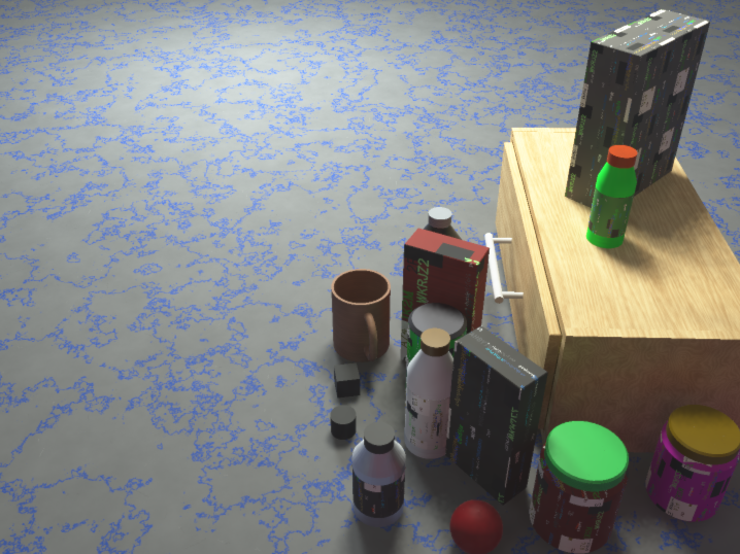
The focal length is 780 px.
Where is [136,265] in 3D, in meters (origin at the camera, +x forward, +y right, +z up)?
(1.171, -0.349, 0.018)

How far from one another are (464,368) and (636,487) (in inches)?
9.53

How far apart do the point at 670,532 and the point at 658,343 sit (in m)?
0.194

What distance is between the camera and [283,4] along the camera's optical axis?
2.149m

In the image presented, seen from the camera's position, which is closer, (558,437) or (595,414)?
(558,437)

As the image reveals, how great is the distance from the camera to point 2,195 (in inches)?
52.52

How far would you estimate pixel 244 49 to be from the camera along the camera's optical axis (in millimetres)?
1876

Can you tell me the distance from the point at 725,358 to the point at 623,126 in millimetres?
282

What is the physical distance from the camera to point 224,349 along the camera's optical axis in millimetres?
1021

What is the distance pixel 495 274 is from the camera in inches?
39.46

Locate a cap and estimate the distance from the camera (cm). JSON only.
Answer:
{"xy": [343, 422], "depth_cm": 88.5}

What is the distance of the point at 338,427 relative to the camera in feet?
2.914

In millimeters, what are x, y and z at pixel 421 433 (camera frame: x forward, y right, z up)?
(856, 55, -170)

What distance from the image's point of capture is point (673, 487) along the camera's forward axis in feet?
2.595

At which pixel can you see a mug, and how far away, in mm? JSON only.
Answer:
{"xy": [361, 318], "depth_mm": 959}

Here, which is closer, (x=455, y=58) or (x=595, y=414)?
(x=595, y=414)

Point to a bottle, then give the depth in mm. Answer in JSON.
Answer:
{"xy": [612, 198], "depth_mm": 870}

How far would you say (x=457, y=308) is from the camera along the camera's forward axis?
3.002 feet

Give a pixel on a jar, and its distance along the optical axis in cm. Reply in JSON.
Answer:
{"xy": [694, 462], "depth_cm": 76.4}

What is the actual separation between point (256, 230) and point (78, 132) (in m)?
0.521

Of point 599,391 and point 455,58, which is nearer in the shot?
point 599,391
